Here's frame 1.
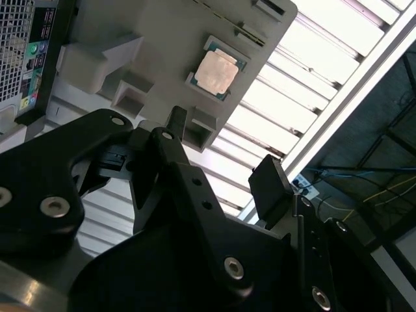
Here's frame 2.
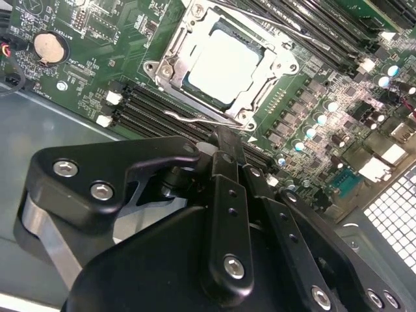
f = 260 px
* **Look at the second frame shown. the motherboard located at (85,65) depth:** 0.194 m.
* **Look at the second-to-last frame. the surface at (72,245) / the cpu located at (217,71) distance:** 0.276 m.
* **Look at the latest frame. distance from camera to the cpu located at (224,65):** 0.189 m.
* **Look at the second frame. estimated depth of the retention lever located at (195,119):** 0.214 m.
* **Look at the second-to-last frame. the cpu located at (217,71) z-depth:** 0.306 m.
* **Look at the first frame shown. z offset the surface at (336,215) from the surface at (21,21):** 1.266 m.
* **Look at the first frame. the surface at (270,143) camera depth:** 0.375 m.
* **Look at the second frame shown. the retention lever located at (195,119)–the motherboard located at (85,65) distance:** 0.094 m.
